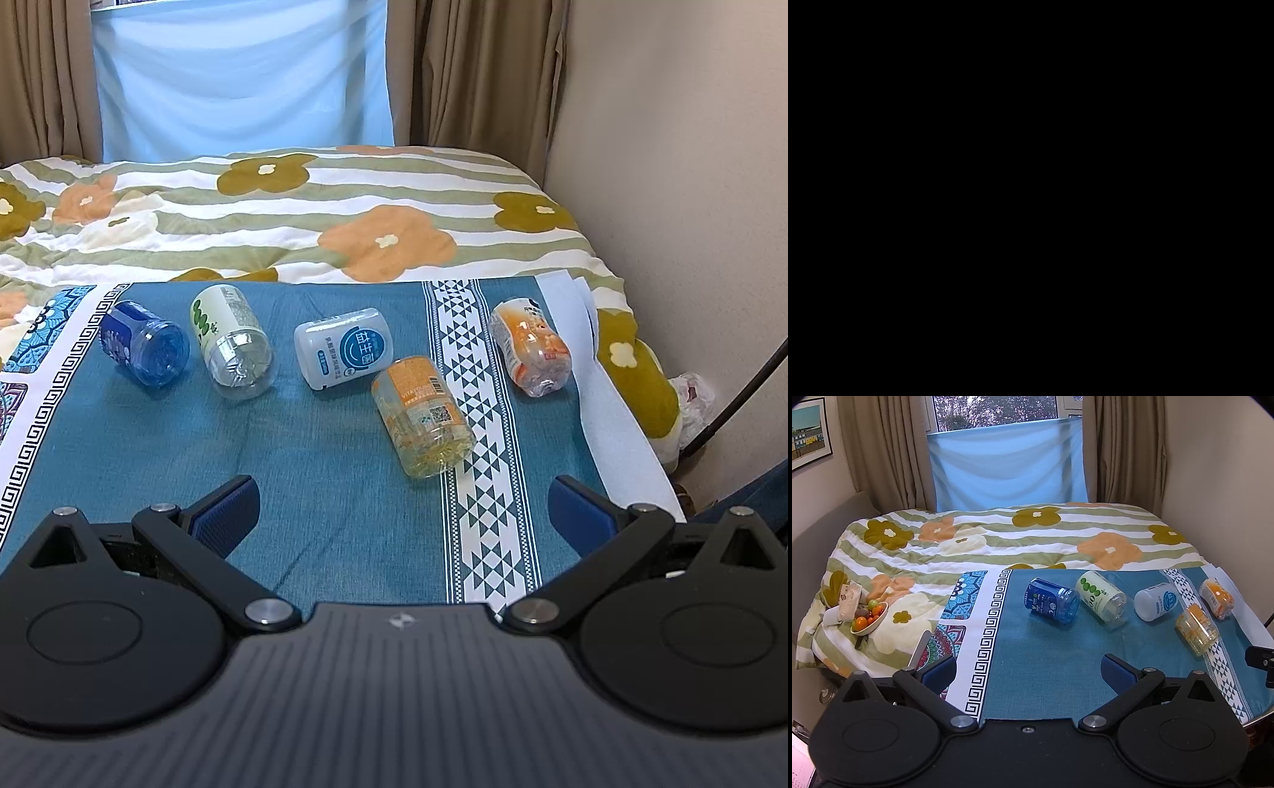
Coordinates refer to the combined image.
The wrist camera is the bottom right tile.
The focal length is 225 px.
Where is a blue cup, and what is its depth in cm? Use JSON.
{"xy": [1052, 600], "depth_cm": 38.0}
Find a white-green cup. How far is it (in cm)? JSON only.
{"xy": [1102, 594], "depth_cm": 37.5}
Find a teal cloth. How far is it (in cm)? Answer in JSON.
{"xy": [1047, 661], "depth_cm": 35.9}
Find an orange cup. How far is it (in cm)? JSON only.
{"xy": [1218, 592], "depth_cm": 35.5}
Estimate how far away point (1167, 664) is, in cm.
32.2
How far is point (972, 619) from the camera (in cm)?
44.0
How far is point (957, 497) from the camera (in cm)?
151.4
